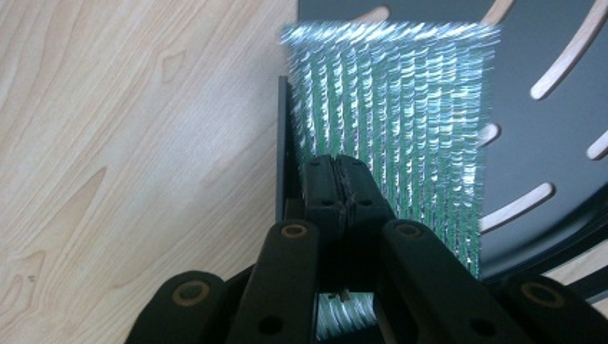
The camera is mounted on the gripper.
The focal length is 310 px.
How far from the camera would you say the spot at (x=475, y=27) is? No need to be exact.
144 mm.
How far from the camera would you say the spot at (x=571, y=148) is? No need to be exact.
151 mm.
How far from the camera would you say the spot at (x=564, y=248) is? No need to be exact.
154 mm.
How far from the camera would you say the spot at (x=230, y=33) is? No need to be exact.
168 mm.
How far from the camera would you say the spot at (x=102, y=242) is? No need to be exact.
192 mm.
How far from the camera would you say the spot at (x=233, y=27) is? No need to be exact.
167 mm.
